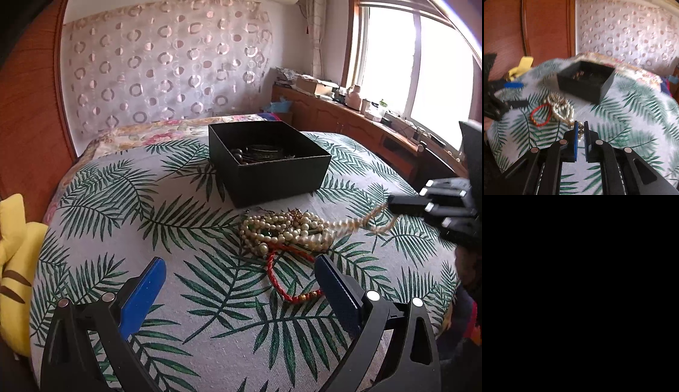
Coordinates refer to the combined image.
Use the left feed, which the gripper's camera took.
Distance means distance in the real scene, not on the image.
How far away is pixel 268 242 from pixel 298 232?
0.033m

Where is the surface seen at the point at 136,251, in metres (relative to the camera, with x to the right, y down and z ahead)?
(-0.102, 0.045, 0.157)

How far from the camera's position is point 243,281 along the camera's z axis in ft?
0.483

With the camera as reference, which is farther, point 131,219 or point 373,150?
point 373,150

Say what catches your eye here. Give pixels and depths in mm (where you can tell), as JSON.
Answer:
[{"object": "yellow cushion", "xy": [15, 271]}, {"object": "cluttered wooden counter", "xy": [346, 116], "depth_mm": 1190}, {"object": "leaf-print cloth", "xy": [187, 302], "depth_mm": 129}, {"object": "window", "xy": [422, 66]}, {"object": "curtain", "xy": [156, 70], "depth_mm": 1361}]

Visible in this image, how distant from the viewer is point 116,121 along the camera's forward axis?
1523 millimetres

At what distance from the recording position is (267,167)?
18.1 cm

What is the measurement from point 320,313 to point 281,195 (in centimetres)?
14.0

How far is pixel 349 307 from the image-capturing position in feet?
0.208

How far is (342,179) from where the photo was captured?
27.4cm

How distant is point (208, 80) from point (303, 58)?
3.921 ft

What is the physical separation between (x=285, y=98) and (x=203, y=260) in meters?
2.123

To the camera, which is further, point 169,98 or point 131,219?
point 169,98

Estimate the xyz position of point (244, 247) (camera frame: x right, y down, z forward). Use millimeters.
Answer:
(3, 40, 172)

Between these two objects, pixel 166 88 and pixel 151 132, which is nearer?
pixel 151 132

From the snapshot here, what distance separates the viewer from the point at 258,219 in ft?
0.585

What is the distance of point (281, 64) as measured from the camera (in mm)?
1749

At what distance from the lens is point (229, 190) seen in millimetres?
222
